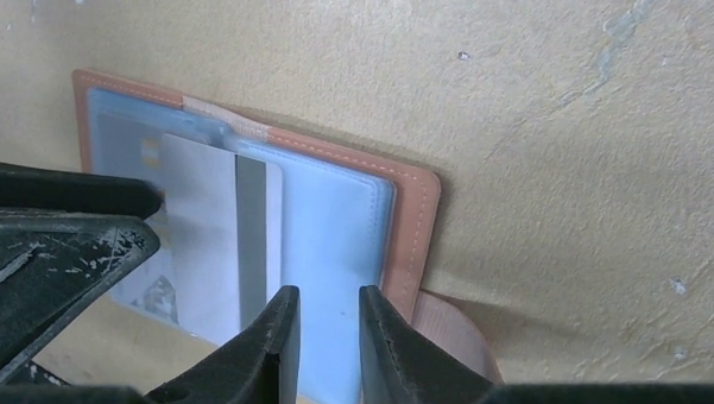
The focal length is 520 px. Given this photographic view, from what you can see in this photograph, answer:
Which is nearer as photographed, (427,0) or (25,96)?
(427,0)

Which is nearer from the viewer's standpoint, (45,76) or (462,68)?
(462,68)

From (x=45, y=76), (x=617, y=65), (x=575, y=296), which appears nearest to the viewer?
(x=617, y=65)

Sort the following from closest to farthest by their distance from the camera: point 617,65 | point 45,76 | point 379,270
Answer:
1. point 617,65
2. point 379,270
3. point 45,76

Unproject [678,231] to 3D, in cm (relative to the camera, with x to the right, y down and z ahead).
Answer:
(7.7, 0.7, 12.7)

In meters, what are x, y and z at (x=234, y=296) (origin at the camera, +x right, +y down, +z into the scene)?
(-0.048, 0.037, 0.196)

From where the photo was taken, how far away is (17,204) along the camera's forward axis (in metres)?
0.176

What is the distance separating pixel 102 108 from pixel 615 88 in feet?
0.562

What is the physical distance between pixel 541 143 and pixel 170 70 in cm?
13.0

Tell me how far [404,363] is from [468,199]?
2.85 inches

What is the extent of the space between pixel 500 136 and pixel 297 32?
68 mm

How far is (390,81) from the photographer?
149 mm

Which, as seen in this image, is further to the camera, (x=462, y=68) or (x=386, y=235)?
(x=386, y=235)

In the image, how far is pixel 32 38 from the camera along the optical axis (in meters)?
0.219

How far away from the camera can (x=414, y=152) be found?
0.153m

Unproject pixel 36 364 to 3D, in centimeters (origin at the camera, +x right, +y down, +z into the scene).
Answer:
(-21.4, 10.8, 32.5)

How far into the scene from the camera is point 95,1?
0.194 m

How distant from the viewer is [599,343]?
144 mm

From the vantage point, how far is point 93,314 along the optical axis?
0.888 feet

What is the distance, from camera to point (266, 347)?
0.307 feet

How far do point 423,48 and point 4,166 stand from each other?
0.150 m

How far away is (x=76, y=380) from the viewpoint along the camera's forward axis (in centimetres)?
30.7

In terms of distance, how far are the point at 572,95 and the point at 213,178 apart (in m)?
0.118
